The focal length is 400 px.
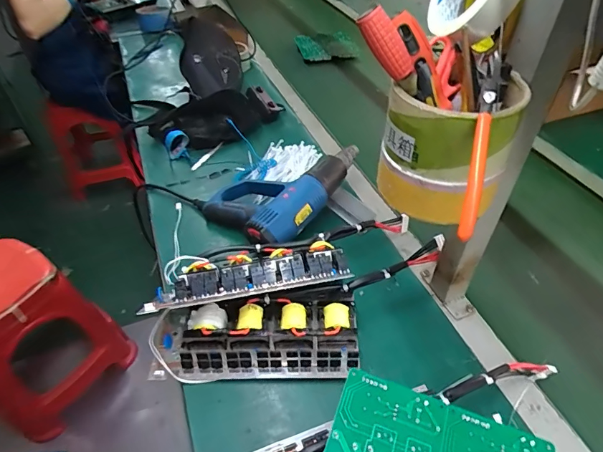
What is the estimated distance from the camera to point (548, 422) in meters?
0.500

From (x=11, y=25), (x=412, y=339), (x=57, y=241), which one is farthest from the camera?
(x=57, y=241)

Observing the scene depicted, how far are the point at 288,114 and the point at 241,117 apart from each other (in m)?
0.126

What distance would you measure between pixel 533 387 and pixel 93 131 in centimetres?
195.1

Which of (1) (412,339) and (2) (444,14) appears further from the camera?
(1) (412,339)

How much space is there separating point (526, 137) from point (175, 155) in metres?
0.721

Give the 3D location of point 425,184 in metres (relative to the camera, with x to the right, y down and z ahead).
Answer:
(0.119, -0.040, 0.386)

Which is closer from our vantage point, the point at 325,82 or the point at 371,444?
the point at 371,444

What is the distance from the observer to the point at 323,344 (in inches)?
22.09

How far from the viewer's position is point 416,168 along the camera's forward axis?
384mm

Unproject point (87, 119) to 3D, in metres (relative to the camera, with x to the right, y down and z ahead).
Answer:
(-0.891, -0.442, 1.711)

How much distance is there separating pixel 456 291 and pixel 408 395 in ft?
0.937

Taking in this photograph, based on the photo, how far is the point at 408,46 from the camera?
36.4 centimetres

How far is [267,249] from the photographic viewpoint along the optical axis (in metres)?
0.634

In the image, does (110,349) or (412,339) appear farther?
(110,349)

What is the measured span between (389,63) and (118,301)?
1444 millimetres

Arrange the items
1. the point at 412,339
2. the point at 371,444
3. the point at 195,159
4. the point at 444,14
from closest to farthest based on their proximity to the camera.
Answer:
the point at 371,444 < the point at 444,14 < the point at 412,339 < the point at 195,159

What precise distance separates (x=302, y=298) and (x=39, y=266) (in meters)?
0.815

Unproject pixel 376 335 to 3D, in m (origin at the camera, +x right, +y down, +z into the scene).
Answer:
(0.122, 0.179, 0.654)

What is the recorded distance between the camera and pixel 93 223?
5.757 feet

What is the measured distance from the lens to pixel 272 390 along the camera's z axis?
0.542 m

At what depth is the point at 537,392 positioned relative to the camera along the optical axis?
0.523m

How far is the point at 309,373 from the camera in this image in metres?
0.549
